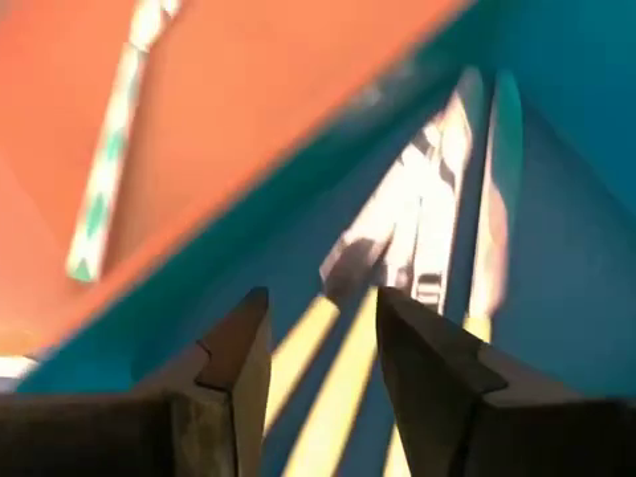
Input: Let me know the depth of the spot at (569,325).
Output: 19.1cm
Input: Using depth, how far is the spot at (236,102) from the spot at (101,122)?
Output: 7.2cm
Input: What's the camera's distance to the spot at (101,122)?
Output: 21.1cm
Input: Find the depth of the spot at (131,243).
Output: 20.8cm
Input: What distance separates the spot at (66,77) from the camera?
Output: 21.3cm
